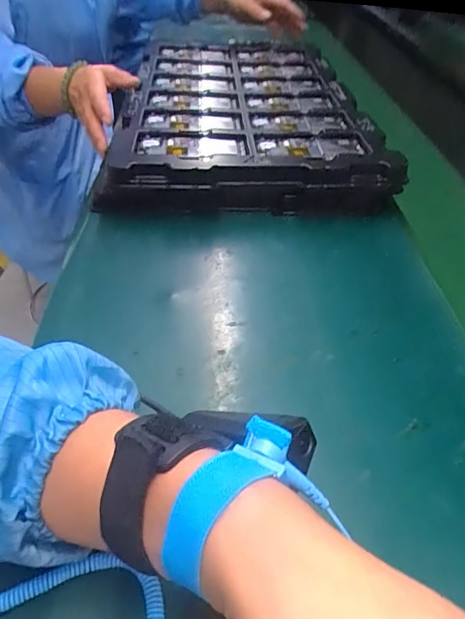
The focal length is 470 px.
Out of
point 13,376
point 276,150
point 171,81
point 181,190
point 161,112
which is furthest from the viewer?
point 171,81

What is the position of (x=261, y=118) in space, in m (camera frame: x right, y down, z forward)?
(0.041, -0.270, 0.661)

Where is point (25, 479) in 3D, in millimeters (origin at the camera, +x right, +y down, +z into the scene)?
(-94, 78, 213)

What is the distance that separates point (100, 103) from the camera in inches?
31.02

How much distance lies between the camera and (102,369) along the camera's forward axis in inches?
9.83

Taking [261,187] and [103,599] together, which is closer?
[103,599]

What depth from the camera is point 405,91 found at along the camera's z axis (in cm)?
133.8

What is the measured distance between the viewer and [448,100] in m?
1.358

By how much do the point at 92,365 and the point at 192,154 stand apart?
1.206 feet

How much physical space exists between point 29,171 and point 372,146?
0.700 meters

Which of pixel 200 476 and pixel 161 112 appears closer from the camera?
pixel 200 476

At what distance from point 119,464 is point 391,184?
0.462 metres

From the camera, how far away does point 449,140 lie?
4.750ft

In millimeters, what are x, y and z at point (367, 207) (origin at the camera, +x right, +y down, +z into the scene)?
(156, -118, 542)

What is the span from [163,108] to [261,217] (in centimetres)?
25.5

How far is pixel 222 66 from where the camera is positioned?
2.870 feet

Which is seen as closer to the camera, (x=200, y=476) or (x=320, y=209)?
(x=200, y=476)

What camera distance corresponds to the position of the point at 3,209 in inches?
40.91

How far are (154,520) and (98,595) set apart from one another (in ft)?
0.333

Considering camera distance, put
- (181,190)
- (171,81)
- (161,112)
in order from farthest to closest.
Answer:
(171,81) → (161,112) → (181,190)

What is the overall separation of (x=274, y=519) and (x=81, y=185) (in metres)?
0.985

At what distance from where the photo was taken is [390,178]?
526mm

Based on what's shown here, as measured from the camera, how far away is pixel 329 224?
0.528m
